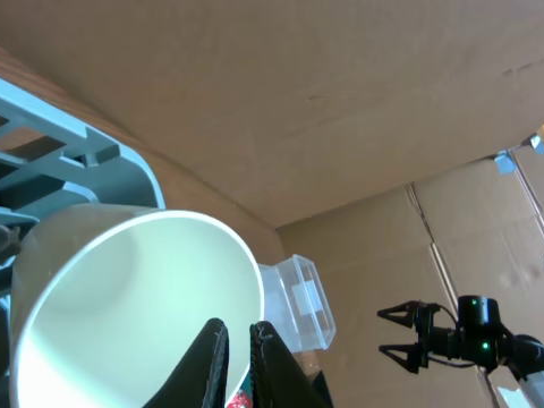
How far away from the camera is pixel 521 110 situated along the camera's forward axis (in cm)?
79.3

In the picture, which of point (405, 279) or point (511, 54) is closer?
point (511, 54)

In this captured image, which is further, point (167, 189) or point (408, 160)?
point (408, 160)

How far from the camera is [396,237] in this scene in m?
1.250

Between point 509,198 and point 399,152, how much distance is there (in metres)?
0.586

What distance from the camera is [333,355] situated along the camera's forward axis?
1.226 m

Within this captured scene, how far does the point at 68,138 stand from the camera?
0.168 meters

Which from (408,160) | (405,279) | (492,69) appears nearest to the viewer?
(492,69)

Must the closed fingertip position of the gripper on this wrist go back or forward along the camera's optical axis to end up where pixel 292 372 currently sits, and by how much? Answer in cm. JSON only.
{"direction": "back", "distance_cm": 2.9}

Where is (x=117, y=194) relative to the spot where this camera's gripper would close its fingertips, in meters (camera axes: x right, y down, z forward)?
(-0.090, -0.040, 0.134)

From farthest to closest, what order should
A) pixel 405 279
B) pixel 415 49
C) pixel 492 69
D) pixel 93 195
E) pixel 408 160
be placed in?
pixel 405 279, pixel 408 160, pixel 492 69, pixel 415 49, pixel 93 195

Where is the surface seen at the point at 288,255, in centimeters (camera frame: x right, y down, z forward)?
(5.5, 18.3, 131.7)

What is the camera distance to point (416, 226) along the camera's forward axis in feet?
4.070

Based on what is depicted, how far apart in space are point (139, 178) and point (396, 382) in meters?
1.196

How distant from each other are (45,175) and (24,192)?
3.1cm

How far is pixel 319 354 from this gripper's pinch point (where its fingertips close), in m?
1.243

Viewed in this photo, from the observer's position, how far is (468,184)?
1.226 meters

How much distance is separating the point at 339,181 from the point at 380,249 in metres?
0.427

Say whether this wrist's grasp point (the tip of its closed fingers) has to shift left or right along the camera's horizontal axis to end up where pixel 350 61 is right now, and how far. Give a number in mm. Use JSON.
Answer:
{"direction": "right", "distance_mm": 101}

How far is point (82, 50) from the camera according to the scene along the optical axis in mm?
315

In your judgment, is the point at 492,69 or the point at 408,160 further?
the point at 408,160

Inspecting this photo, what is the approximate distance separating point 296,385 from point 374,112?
1.919ft

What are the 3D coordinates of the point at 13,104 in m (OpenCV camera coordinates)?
(-0.101, -0.039, 0.134)

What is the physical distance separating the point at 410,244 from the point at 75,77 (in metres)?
1.126

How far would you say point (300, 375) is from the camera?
2.56 inches

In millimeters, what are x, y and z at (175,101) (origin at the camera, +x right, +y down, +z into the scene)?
(-114, -120, 422)

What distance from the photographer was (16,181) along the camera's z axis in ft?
0.642
